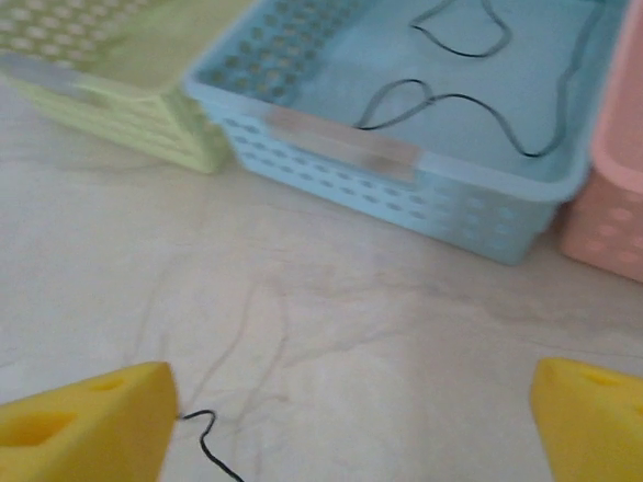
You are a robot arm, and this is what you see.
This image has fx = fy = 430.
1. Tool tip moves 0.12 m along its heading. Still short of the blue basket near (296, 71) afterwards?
yes
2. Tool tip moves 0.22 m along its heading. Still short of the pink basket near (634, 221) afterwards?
no
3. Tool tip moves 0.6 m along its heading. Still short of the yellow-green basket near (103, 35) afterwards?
no
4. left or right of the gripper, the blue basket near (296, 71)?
left
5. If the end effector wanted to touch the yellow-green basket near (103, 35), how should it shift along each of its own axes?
22.9 cm to the left, 5.2 cm up, 36.3 cm forward
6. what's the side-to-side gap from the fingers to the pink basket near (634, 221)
12.1 cm to the right
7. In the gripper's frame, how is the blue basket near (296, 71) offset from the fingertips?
4.0 cm to the left, 3.0 cm up, 27.4 cm forward
